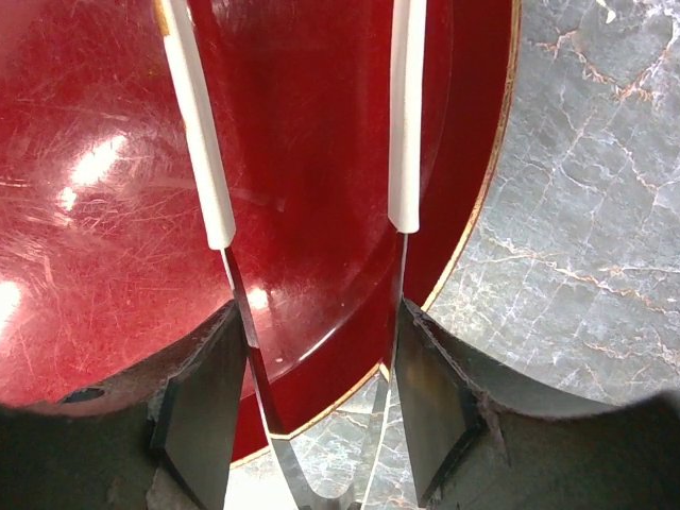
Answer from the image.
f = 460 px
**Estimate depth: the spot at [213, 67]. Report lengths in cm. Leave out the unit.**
14.2

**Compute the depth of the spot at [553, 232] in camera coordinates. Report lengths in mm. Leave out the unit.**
177

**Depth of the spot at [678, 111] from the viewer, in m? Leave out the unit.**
0.165

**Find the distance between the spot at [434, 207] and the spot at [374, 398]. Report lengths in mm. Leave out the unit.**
88

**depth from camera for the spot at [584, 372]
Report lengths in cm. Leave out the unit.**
20.2

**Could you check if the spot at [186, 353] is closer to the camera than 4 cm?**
No.

